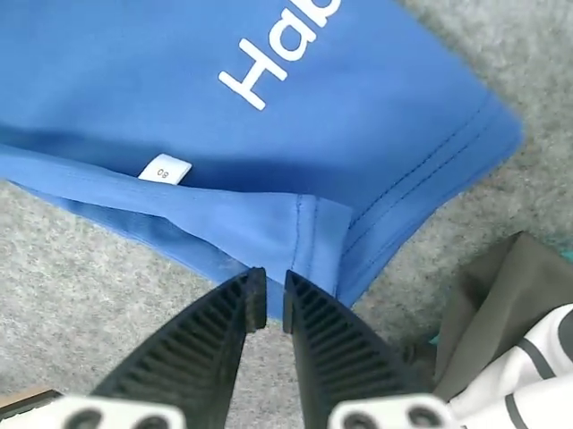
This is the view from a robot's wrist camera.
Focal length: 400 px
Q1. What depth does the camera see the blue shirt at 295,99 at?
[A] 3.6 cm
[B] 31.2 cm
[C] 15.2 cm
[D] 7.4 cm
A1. [C] 15.2 cm

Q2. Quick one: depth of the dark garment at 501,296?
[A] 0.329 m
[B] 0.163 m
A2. [B] 0.163 m

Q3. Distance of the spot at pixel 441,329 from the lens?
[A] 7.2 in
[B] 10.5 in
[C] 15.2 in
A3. [A] 7.2 in

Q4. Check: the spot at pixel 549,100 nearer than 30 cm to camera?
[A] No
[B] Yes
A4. [B] Yes

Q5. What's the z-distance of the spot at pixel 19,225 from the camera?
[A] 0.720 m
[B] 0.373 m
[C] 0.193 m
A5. [C] 0.193 m

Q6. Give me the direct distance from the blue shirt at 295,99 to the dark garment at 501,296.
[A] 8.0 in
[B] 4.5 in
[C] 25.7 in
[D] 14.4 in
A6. [B] 4.5 in

